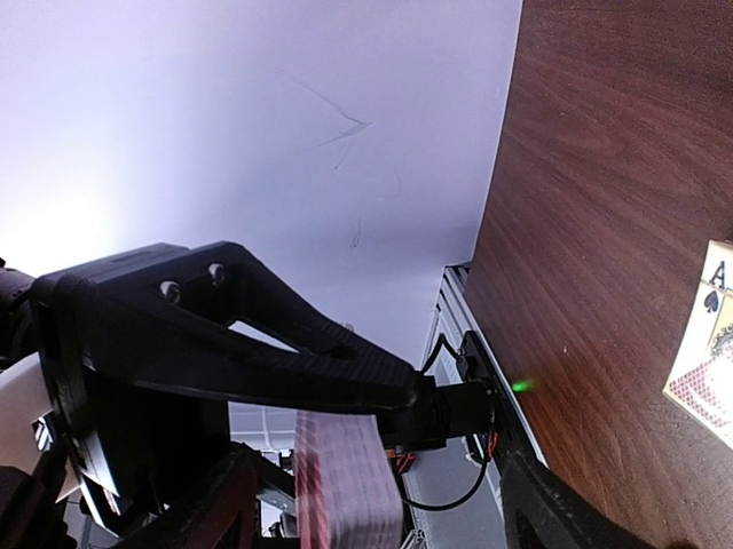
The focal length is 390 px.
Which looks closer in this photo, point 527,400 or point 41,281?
point 41,281

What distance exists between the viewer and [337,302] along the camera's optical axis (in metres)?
0.589

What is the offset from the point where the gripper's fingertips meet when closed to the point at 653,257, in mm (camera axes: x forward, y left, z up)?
(112, -179, 63)

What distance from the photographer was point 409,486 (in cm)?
79.9

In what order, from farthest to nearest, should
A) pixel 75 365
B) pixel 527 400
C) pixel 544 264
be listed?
pixel 527 400 → pixel 544 264 → pixel 75 365

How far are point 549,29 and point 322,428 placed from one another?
0.364m

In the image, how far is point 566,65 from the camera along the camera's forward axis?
0.267 m

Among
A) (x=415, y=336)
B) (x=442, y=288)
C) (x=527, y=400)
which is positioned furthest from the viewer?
(x=415, y=336)

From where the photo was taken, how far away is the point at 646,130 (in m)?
0.198

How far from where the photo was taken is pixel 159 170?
16.55 inches

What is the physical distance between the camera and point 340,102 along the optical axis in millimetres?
410

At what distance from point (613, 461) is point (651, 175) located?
20.6 cm

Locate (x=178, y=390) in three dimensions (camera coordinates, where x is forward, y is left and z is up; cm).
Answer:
(7.8, 4.4, -2.7)

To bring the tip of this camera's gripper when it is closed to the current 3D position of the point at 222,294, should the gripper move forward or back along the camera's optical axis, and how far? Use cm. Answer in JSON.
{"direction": "forward", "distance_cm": 2.0}

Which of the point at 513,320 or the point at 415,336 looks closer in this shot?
the point at 513,320

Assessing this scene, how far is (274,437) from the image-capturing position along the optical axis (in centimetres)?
34.4

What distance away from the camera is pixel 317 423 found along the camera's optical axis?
7.9 cm

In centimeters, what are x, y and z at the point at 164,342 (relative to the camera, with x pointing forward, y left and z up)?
(7.5, 4.5, -1.5)

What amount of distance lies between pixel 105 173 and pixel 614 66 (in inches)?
21.54

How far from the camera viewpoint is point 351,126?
42.9 cm

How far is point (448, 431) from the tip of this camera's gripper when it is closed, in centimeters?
33.0

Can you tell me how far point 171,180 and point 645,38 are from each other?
499 mm

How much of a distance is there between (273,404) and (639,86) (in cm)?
27.6

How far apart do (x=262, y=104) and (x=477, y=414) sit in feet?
1.375

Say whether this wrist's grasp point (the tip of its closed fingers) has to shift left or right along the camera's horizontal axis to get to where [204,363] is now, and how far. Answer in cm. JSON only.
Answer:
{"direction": "left", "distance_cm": 3.8}

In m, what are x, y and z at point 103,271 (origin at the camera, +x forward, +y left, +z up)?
(0.084, 0.069, 0.000)

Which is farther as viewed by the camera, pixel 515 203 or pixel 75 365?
pixel 515 203
